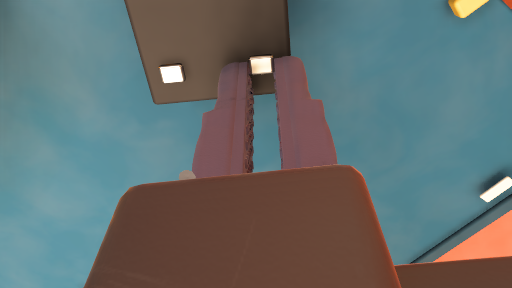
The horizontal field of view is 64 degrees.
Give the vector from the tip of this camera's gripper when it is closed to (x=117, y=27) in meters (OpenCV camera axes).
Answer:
(-0.069, -0.029, 0.029)

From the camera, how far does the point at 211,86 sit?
0.169 metres

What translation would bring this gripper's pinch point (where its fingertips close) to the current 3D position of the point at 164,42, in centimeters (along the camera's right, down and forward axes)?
(-3.8, -1.3, -0.9)

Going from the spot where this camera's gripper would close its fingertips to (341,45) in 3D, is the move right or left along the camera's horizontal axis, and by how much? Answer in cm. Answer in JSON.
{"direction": "right", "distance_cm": 3.9}

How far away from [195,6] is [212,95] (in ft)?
0.122

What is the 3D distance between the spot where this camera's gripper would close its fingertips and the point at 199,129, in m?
0.074

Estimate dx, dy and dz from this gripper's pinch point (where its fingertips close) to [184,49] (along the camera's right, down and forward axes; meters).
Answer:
(-0.031, -0.010, -0.007)

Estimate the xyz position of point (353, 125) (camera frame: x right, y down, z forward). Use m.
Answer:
(0.054, -0.010, 0.227)

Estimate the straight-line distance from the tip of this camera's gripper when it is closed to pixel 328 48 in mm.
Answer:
52

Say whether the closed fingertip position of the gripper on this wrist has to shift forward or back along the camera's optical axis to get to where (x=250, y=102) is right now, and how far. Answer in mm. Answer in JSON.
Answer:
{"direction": "back", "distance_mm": 23}

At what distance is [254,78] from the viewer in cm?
16.7

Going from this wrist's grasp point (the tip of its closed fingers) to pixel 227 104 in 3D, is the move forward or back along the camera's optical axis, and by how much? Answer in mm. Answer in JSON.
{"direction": "back", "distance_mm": 34}

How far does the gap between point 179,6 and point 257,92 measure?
0.150 ft

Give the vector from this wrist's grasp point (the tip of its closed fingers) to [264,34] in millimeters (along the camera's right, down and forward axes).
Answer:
(0, -15, -11)

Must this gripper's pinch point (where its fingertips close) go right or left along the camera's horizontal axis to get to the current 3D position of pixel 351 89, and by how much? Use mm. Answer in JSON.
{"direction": "right", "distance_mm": 47}

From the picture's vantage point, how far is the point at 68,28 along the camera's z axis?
196 millimetres

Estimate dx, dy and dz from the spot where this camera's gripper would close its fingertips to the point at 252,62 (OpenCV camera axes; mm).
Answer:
(-4, -5, -7)

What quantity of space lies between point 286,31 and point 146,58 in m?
0.056

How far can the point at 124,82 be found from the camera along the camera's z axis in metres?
0.212

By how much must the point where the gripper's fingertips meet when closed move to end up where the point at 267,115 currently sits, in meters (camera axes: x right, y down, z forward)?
(0.003, 0.011, 0.057)
